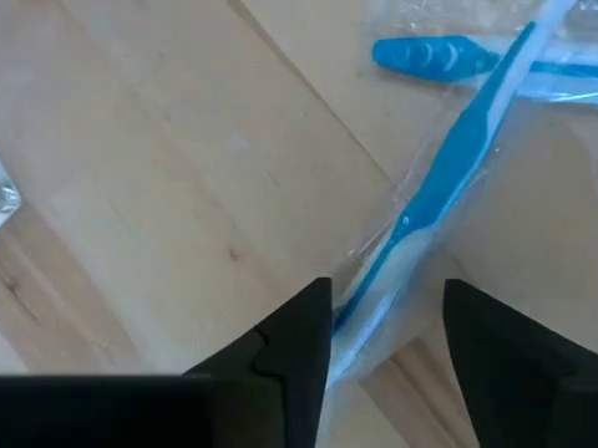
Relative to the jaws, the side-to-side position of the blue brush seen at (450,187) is 1.5 cm right.
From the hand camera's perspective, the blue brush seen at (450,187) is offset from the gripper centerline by 2.8 cm up.
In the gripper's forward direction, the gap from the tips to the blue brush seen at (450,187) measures 0.5 cm.
